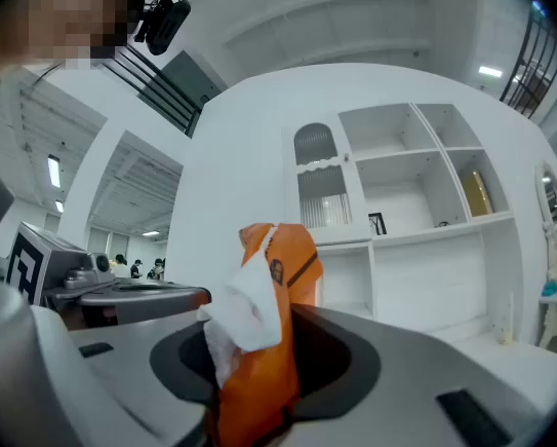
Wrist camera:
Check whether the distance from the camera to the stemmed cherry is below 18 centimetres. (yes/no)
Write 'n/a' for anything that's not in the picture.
n/a
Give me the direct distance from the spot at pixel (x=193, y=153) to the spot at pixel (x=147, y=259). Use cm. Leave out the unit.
516.6
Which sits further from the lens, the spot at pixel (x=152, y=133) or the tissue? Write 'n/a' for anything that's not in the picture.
spot at pixel (x=152, y=133)
